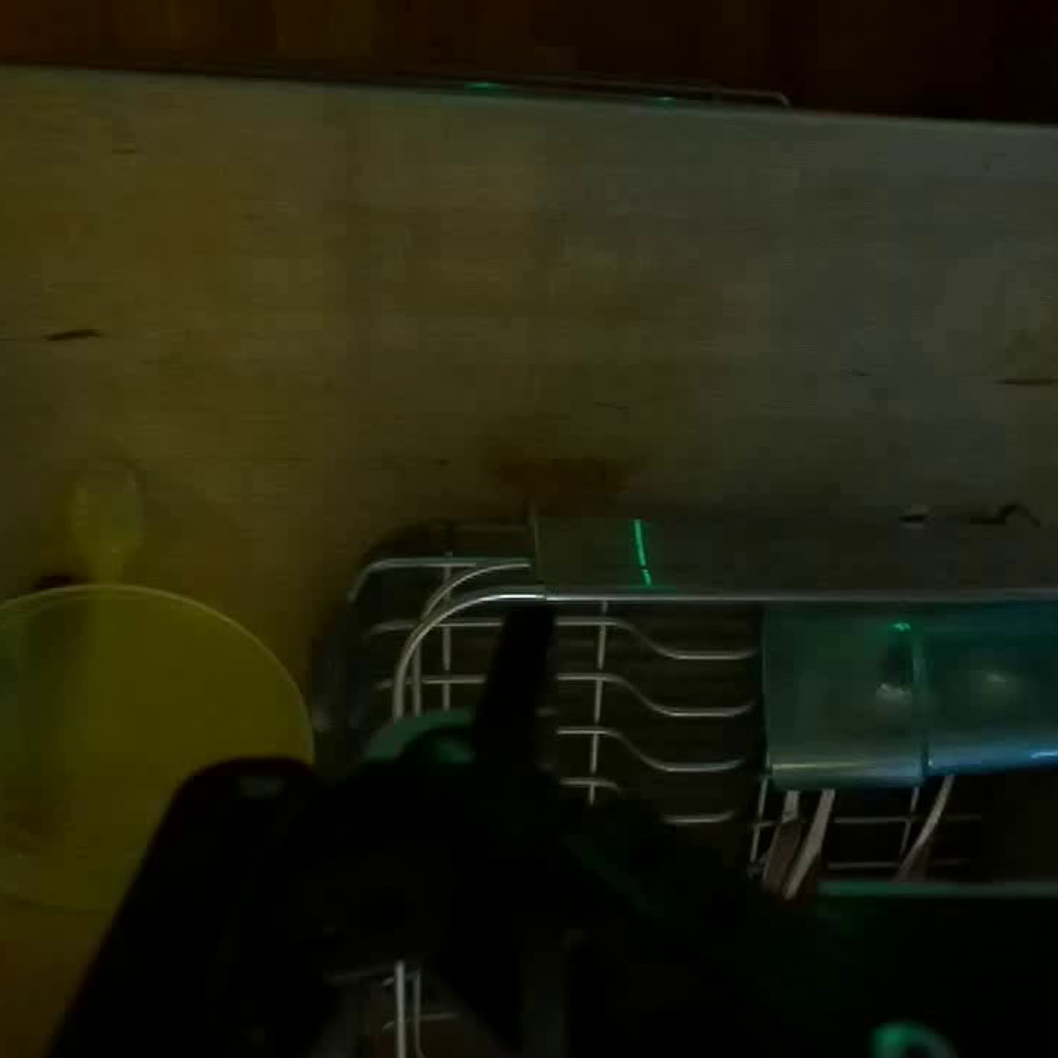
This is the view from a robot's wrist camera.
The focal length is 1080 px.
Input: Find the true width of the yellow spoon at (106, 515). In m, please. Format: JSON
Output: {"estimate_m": 0.036}
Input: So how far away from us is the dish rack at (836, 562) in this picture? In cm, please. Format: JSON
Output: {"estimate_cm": 48.1}
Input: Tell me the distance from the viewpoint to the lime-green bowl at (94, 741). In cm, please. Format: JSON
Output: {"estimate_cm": 54.0}
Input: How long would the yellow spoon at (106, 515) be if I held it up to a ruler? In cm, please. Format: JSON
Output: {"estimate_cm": 5.8}
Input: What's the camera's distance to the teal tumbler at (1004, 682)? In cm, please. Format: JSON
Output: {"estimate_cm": 47.0}
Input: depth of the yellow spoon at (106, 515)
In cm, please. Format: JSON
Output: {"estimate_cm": 49.0}
